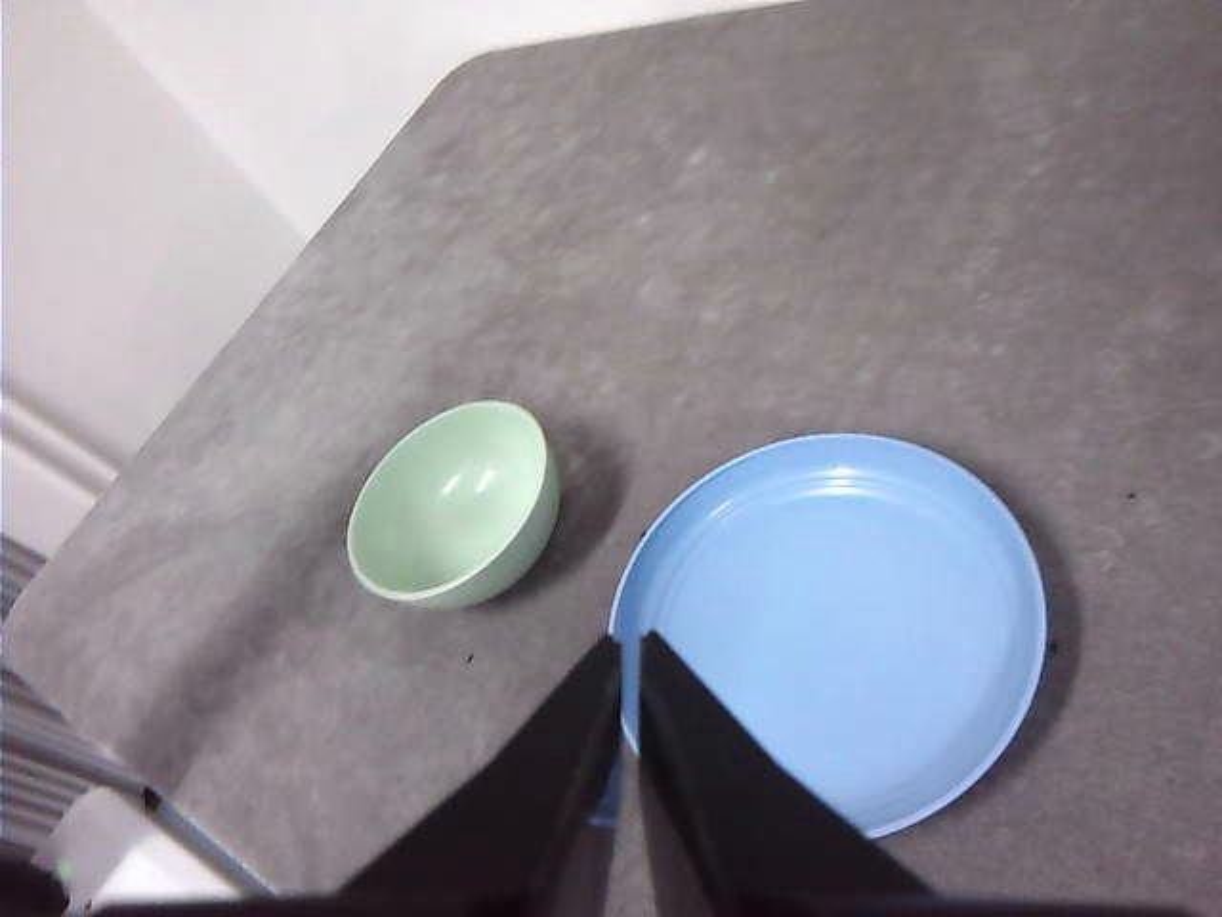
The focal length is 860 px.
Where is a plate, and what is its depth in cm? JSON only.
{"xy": [829, 621], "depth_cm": 40.9}
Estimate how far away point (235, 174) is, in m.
1.31
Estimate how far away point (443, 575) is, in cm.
53.1
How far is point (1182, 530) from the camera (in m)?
0.37
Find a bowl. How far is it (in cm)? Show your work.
Position in the image: (453, 505)
Endpoints: (350, 563), (554, 461)
Span in the image = √((554 − 350)² + (563 − 461)²) = 228 px
True span ≈ 13.8 cm
Depth = focal length × true span ÷ span in the image = 860 × 13.8 ÷ 228 = 52.1 cm
